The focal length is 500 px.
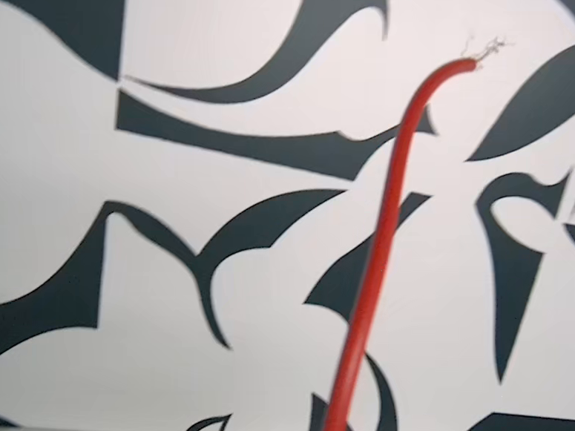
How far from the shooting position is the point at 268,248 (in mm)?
369

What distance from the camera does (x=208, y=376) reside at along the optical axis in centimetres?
38.6

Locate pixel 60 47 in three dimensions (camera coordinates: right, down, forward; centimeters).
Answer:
(-14.2, -9.8, 32.8)

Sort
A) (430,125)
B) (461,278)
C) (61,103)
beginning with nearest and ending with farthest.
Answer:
(61,103)
(430,125)
(461,278)

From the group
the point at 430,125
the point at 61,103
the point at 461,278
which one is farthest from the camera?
the point at 461,278

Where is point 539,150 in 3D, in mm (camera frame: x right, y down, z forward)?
(191, -45, 371)

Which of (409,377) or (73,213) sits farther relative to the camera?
(409,377)

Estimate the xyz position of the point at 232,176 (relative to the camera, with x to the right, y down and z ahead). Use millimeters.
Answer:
(-37, -25, 356)

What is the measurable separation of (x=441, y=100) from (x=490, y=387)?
0.763 ft

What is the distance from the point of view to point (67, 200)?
0.35m

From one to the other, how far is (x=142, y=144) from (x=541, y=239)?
1.017ft

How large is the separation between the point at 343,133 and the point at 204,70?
0.10m

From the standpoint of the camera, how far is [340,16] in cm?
34.0

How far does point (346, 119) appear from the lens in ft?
1.16

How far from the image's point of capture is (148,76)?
336 mm

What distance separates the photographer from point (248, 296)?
37.5 cm

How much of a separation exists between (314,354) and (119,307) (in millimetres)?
152

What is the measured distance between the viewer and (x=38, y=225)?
13.75 inches

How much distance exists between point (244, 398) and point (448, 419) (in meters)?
0.18

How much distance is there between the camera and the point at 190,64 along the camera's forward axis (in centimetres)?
33.8

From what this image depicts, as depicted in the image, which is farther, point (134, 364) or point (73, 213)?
point (134, 364)

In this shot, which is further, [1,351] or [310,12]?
[1,351]

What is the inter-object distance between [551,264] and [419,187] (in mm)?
131
